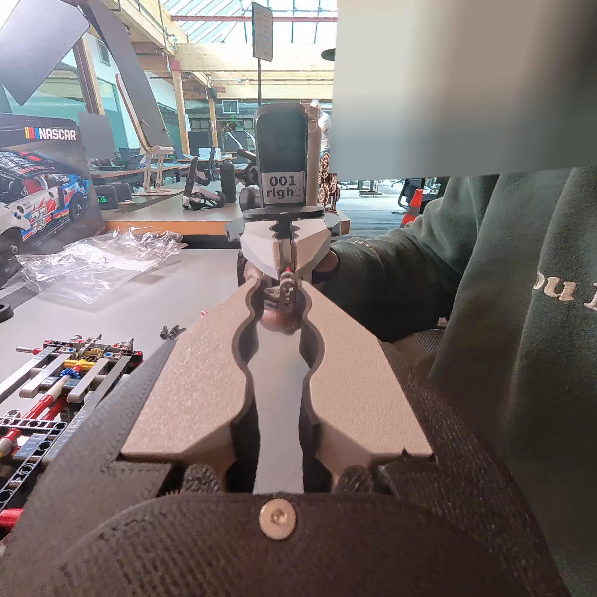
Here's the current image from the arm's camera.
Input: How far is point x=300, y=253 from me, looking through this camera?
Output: roughly 6.7 inches
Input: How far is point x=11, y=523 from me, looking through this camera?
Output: roughly 5.2 inches
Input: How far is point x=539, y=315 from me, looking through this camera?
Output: roughly 7.7 inches
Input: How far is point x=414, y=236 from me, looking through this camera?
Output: roughly 16.6 inches
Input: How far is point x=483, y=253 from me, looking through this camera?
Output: roughly 10.1 inches
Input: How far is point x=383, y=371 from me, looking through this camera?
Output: roughly 3.4 inches
